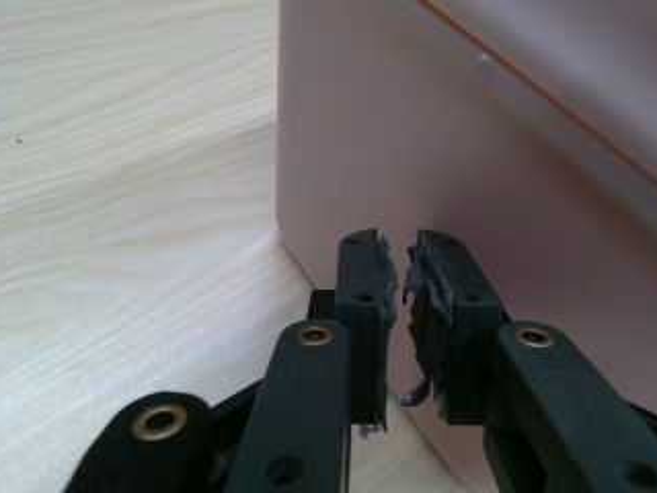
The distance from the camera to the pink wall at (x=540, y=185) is 7.1 cm.
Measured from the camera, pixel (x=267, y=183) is 22.2 cm away.
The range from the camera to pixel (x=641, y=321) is 6.7 cm.
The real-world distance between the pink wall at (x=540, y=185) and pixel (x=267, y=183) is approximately 16.5 cm.
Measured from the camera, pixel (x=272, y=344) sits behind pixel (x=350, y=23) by 7.9 cm.
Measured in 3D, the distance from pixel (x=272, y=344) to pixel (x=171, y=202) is 8.4 cm.
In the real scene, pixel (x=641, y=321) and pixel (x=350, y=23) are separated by 7.9 cm, point to point.
